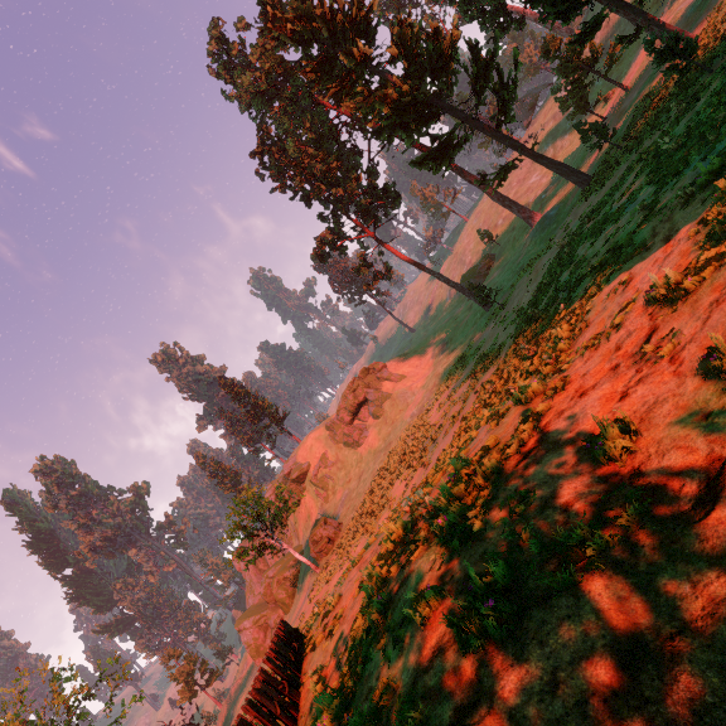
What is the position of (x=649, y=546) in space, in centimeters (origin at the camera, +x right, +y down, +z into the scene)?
(263, 168, 358)

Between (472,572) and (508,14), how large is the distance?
143ft

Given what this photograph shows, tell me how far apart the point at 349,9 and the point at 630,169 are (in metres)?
25.9

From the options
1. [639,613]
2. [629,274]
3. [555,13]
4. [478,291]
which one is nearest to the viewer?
[639,613]

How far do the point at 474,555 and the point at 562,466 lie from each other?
5.81ft

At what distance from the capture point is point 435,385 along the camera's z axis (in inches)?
1591

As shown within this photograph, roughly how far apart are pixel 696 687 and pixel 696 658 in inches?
7.8

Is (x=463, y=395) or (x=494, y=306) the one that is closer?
(x=463, y=395)

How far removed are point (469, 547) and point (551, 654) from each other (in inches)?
79.1

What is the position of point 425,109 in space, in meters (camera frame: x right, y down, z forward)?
(5.65, -22.65, 36.98)

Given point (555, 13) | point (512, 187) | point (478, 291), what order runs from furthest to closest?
point (512, 187) > point (478, 291) > point (555, 13)

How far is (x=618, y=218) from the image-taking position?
17.1 m

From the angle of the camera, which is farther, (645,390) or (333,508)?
(333,508)

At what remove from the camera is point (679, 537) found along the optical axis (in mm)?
3480

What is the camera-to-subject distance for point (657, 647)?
112 inches

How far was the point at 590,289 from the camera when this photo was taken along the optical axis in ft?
44.6

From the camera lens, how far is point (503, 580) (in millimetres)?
4027

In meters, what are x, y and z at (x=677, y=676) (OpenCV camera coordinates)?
(2.13, 2.12, 2.62)

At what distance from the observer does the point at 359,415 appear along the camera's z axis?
170 feet

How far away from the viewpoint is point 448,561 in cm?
565

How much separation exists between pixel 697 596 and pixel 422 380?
42.9 metres

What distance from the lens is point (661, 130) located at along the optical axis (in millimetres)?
22451
